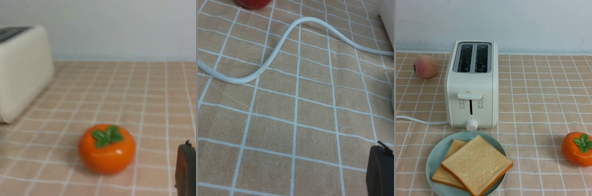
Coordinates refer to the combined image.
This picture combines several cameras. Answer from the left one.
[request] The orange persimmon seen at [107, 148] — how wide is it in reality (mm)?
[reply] 83 mm
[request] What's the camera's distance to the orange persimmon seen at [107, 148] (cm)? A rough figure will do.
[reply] 34 cm
